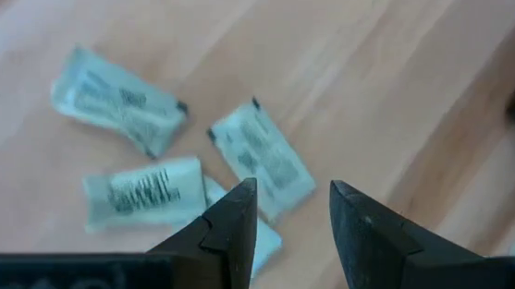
Question: Where does the pale green stevia sachet seen at [103, 95] sit laterally compared with the fingertips? Report lengths in cm.
Answer: 9.4 cm to the left.

Question: how far up or down should you move the gripper, in its own frame, to line up on the pale green stevia sachet seen at [103, 95]? Report lengths in cm.
Answer: 2.7 cm up.

Question: How far to go forward till I'm level with the pale green stevia sachet seen at [103, 95]? Report lengths in cm.
Answer: 5.1 cm.

